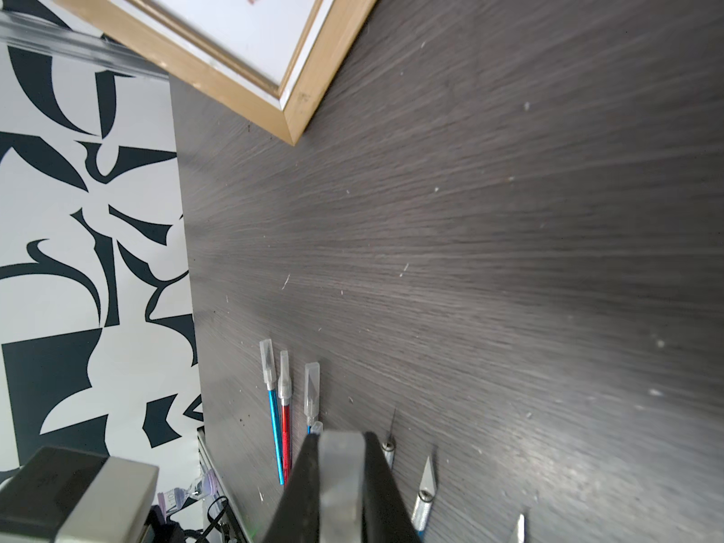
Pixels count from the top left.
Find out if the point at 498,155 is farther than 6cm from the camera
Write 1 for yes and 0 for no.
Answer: 1
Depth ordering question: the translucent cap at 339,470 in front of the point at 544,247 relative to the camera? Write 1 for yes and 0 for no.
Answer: 1
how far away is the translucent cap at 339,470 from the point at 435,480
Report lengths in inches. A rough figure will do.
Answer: 4in
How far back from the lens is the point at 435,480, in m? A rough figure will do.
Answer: 0.17m
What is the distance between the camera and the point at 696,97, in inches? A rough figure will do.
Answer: 3in
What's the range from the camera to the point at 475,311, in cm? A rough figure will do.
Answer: 14cm
